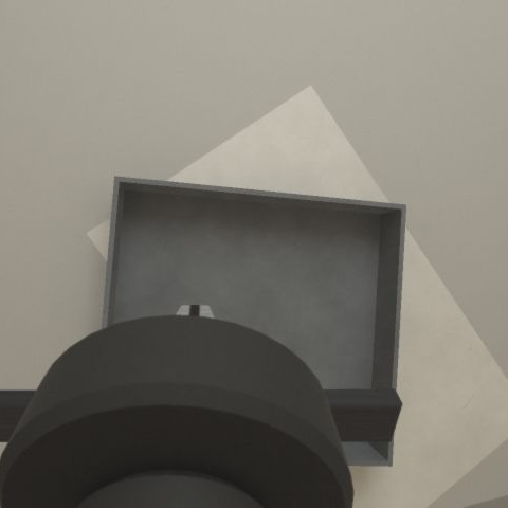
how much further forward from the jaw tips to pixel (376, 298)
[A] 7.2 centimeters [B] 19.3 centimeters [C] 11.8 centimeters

[B] 19.3 centimeters

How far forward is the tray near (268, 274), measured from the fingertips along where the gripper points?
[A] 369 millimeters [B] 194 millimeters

[B] 194 millimeters

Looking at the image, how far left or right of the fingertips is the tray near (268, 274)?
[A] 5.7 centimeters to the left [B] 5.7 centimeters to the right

[B] 5.7 centimeters to the right

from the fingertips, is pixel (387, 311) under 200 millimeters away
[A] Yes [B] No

[B] No

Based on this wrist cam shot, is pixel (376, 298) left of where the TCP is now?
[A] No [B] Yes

[A] No

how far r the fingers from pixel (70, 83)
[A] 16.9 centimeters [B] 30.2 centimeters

[B] 30.2 centimeters

